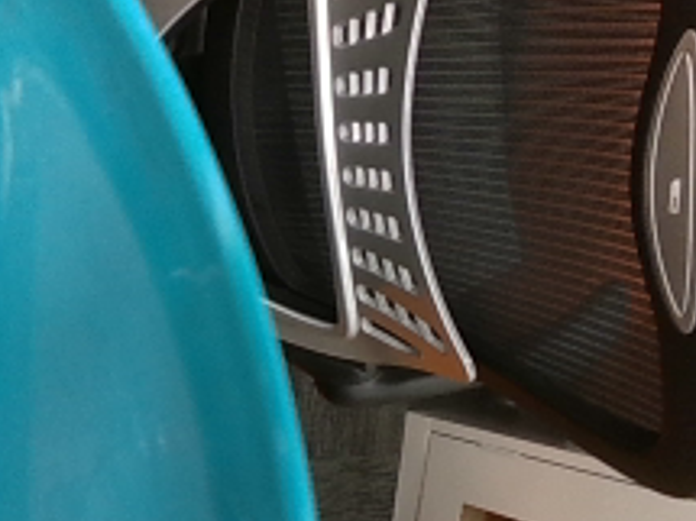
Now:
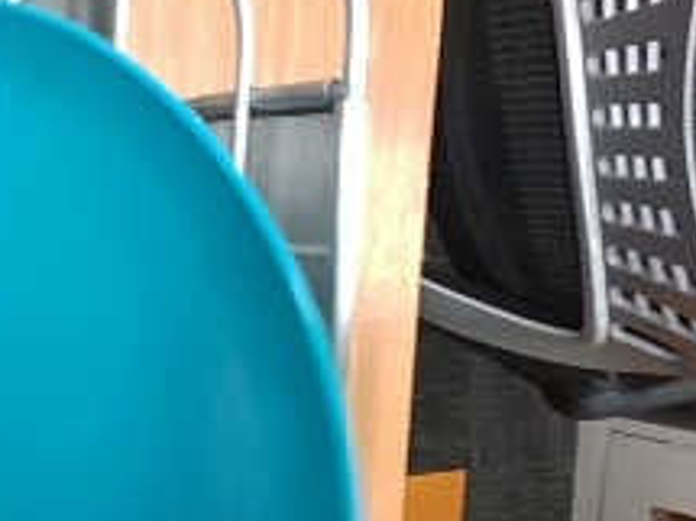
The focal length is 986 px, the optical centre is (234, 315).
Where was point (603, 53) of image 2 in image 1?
[347, 75]
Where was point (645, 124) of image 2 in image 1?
[376, 140]
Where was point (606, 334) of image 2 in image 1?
[358, 328]
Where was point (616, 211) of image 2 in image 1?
[357, 217]
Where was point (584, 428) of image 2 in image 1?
[409, 427]
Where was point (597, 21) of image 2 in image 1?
[344, 46]
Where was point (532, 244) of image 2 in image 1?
[309, 244]
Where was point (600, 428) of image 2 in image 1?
[422, 428]
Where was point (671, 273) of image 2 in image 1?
[399, 274]
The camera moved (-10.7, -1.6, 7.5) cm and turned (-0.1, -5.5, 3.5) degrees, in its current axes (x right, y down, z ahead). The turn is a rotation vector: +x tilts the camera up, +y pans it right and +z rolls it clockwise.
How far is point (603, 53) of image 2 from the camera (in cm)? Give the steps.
Same point in image 1: (347, 75)
Lens distortion: small
Corrected for the turn = (347, 75) rotated by (0.1, 5.5, -3.5) degrees = (429, 60)
Shift in x = 429 - 603 = -174 px
Pixels from centre = 429 - 234 = 195 px
Depth = (focal length * move right - pixels from centre * move ahead) / shift = (986 * (-10.7) - 195 * 7.5) / (-174) = (-10550.2 - 1462.5) / (-174) = -12012.7 / (-174) = 69.0 cm
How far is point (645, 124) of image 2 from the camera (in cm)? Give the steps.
Same point in image 1: (376, 140)
Lens distortion: small
Corrected for the turn = (376, 140) rotated by (0.1, 5.5, -3.5) degrees = (463, 124)
Shift in x = 463 - 645 = -182 px
Pixels from centre = 463 - 234 = 229 px
Depth = (focal length * move right - pixels from centre * move ahead) / shift = (986 * (-10.7) - 229 * 7.5) / (-182) = (-10550.2 - 1717.5) / (-182) = -12267.7 / (-182) = 67.4 cm
